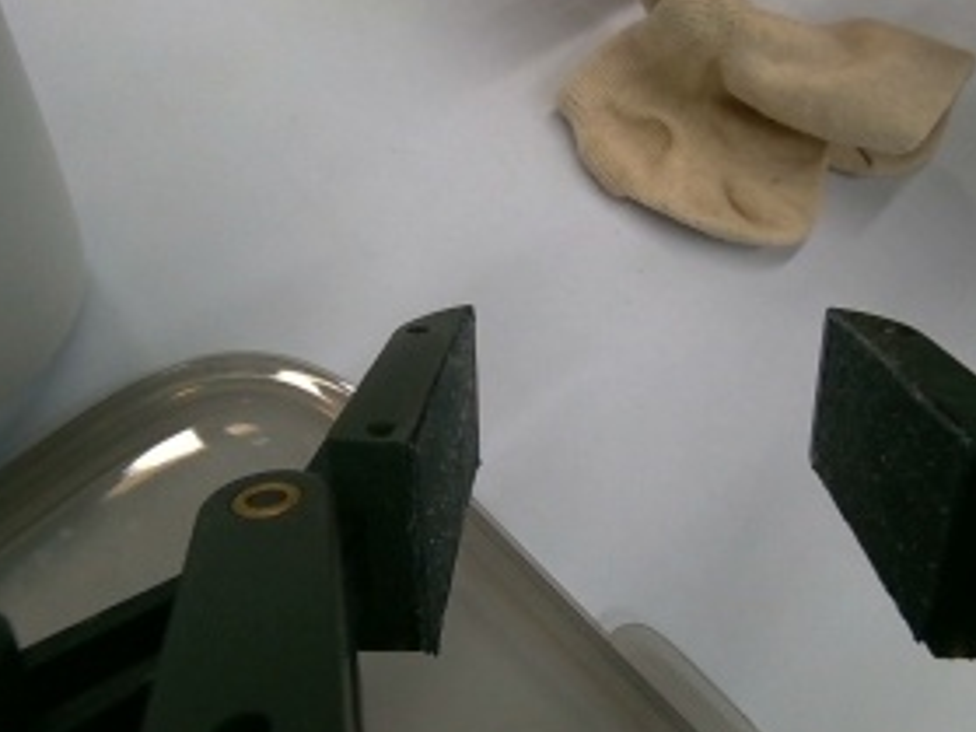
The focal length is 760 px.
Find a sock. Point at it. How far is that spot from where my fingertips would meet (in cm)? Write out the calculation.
Where the fingertips would meet: at (641, 370), depth: about 11.2 cm
Sock: at (760, 124), depth: about 21.0 cm
Forward = object depth - fingertip depth = 21.0 - 11.2 = 9.8 cm
Right of the fingertips: about 4.2 cm
Down from the fingertips: about -6.7 cm
Distance = sqrt(forward^2 + right^2 + down^2) = sqrt(9.8^2 + 4.2^2 + (-6.7)^2) = 12.6 cm
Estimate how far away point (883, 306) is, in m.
0.21
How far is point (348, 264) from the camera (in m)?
0.17
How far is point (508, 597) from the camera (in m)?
0.15
